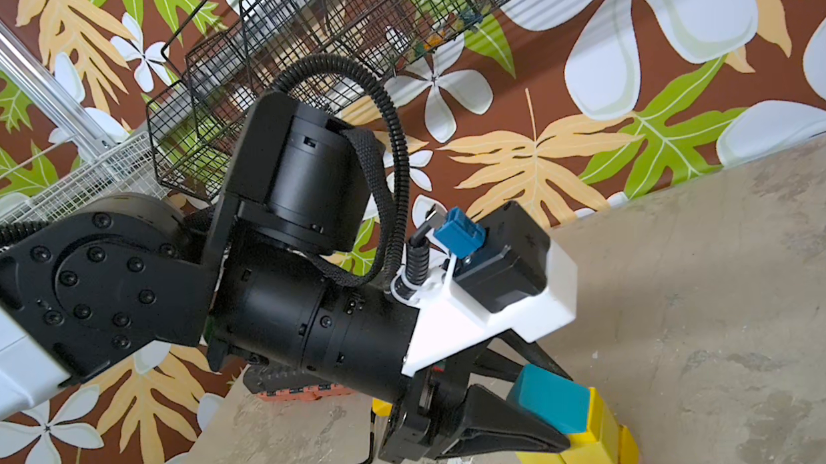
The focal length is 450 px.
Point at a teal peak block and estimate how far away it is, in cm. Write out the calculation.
Location: (558, 399)
Opposite edges: (516, 381), (588, 417)
Apparent span = √((588 - 516)² + (417 - 381)²) = 80 px
True span ≈ 4.5 cm
Depth = focal length × true span / apparent span = 450 × 4.5 / 80 = 25.3 cm
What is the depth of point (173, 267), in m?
0.194
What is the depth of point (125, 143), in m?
0.707
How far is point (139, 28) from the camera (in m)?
0.626
